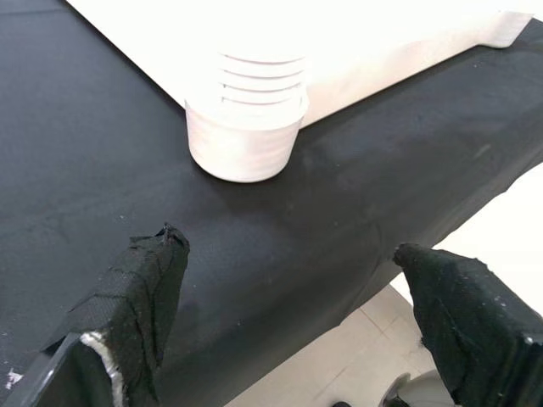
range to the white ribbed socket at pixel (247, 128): 0.147 metres
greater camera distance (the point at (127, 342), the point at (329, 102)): the point at (329, 102)
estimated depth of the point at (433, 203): 0.208 metres
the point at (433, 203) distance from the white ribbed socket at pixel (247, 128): 0.127 metres
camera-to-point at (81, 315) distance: 0.061 metres
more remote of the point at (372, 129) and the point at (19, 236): the point at (372, 129)
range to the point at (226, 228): 0.155 metres
